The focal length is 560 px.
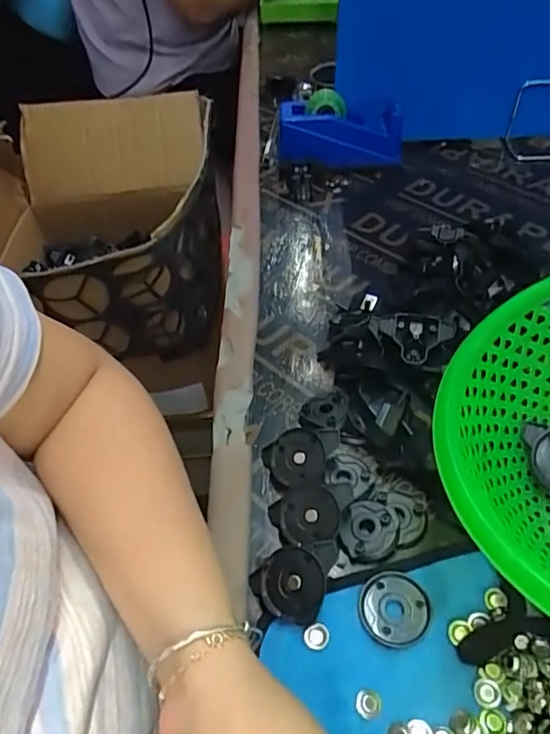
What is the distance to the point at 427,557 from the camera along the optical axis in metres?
0.36

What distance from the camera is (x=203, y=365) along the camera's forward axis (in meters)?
0.69

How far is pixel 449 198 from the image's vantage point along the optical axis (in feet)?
2.06

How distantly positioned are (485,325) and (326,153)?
15.70 inches

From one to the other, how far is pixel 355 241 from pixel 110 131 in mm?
514

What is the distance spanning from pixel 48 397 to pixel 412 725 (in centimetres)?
28.0

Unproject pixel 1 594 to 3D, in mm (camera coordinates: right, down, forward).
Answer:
(-123, 102, 251)

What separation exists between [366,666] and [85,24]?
4.123 feet

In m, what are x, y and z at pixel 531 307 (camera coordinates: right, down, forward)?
(0.165, -0.038, 0.357)

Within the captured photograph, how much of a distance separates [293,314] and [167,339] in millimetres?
196

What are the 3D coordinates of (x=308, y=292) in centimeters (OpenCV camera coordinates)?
(3.3, -7.3, 54.9)

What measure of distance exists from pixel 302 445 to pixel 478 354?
0.457ft

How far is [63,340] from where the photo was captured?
0.35m

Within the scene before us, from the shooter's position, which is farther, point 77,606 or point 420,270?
point 420,270

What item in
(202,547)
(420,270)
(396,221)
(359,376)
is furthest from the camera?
(396,221)

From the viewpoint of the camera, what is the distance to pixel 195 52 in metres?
1.09

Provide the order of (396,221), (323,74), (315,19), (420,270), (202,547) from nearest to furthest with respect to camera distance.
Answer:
1. (202,547)
2. (420,270)
3. (396,221)
4. (323,74)
5. (315,19)

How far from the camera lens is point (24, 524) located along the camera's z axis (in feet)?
0.93

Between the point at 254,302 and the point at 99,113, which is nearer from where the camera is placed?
the point at 254,302

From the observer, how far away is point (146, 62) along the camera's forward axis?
1087 millimetres

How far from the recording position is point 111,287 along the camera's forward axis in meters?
0.59

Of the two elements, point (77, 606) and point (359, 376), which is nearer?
point (77, 606)

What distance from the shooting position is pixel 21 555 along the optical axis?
27.1cm
